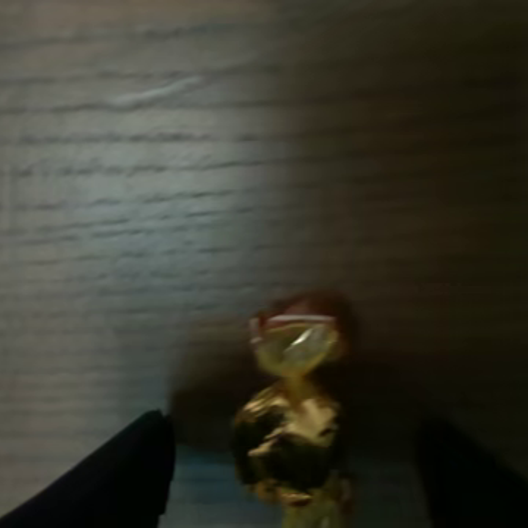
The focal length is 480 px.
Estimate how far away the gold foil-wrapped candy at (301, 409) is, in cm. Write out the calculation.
Actual size ≈ 1.9 cm
Edge pixels: (242, 408), (338, 410)
Apparent size = √((338 − 242)² + (410 − 408)²) = 96 px
Depth = focal length × actual size ÷ apparent size = 480 × 1.9 ÷ 96 = 9.5 cm
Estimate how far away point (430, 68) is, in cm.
8.8
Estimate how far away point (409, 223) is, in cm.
9.3
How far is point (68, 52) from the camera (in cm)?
8.8
